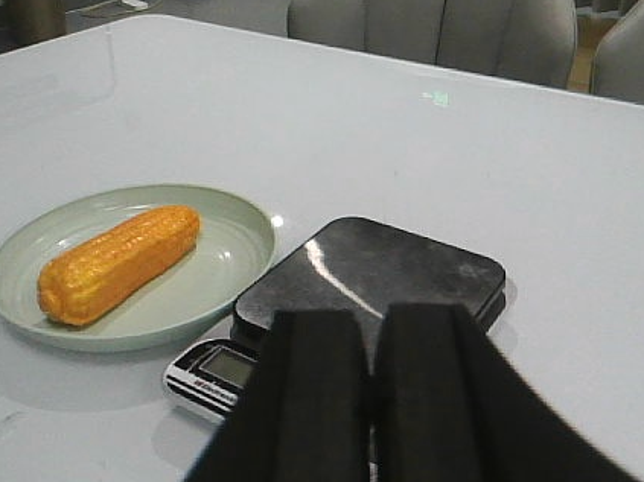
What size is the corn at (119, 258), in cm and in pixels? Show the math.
Real size ~ 12.9 cm
Opposite edges: (42, 310), (193, 210)
Size in the image = sqrt((193 - 42)**2 + (310 - 210)**2) = 181 px
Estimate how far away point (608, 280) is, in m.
0.54
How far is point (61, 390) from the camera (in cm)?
44.4
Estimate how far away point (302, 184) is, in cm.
67.9
